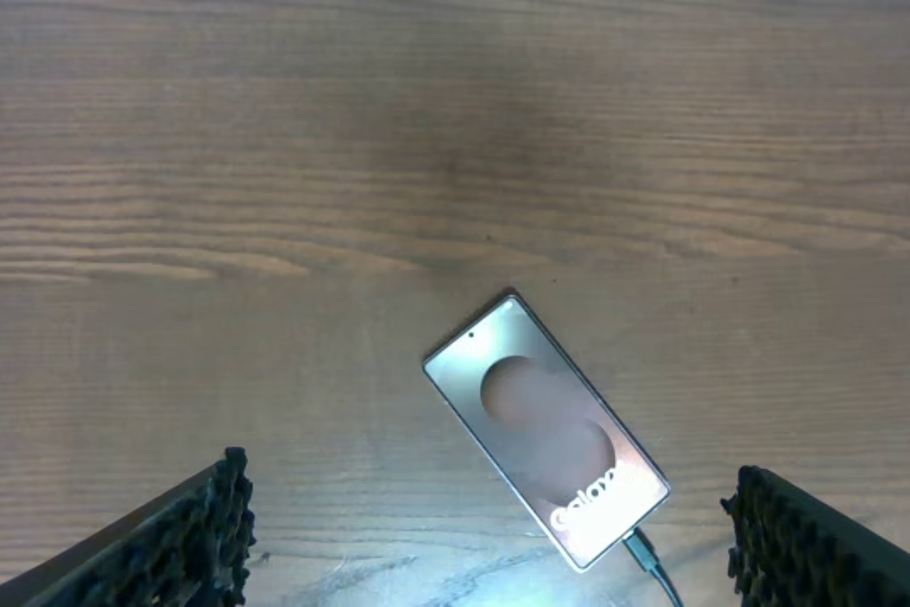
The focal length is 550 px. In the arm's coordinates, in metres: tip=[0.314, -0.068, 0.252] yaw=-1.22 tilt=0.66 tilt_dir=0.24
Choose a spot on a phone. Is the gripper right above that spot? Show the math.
Phone: pixel (578, 471)
Going straight down, the gripper lands at: (467, 437)
Offset right in the picture ≈ 0.071 m
Offset up in the picture ≈ -0.021 m
Picture right, in the arm's axes = (cos(yaw), sin(yaw)) = (cos(-1.22), sin(-1.22)) = (0.344, -0.939)
Picture up, in the arm's axes = (-sin(yaw), cos(yaw)) = (0.939, 0.344)
Move = offset right × picture right + offset up × picture up = 0.071 × (0.344, -0.939) + (-0.021) × (0.939, 0.344) = (0.005, -0.074) m
New position = tip + move = (0.314, -0.068) + (0.005, -0.074) = (0.319, -0.142) m
Length of the move = √(0.005² + (-0.074)²) = 0.074 m
Lined up (within 0.02 m)? 0.074 ≥ 0.02, so no
